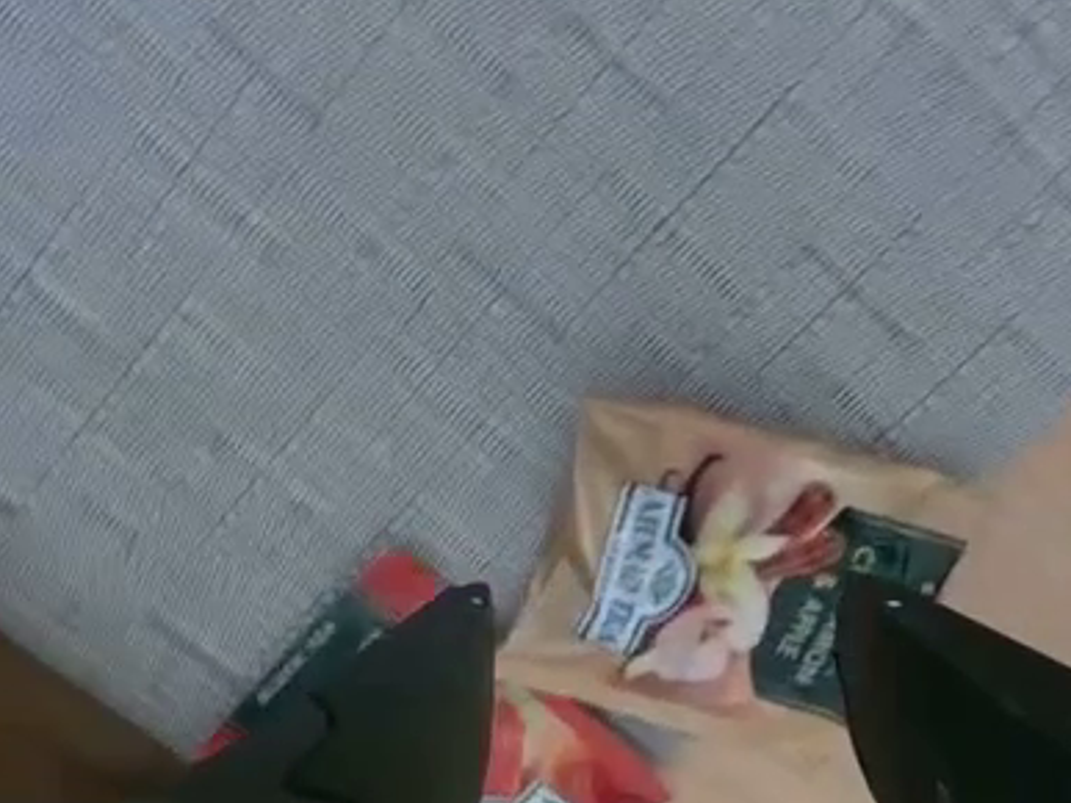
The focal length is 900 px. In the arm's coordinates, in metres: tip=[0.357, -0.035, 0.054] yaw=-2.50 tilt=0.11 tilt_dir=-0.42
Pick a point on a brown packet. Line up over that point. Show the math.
Brown packet: pixel (767, 513)
Where the gripper would land: (648, 476)
Gap right in the image ≈ 0.021 m
Gap up in the image ≈ -0.007 m
Image right, in the arm's axes = (cos(yaw), sin(yaw)) = (cos(-2.50), sin(-2.50)) = (-0.801, -0.598)
Image up, in the arm's axes = (-sin(yaw), cos(yaw)) = (0.598, -0.801)
Move = gap right * image right + gap up * image up = 0.021 * (-0.801, -0.598) + (-0.007) * (0.598, -0.801) = (-0.021, -0.007) m
Goal = tip + move = (0.357, -0.035) + (-0.021, -0.007) = (0.336, -0.042) m
Length of the move = sqrt((-0.021)^2 + (-0.007)^2) = 0.022 m
Lined up before moving (within 0.02 m)? 0.022 >= 0.02, so no
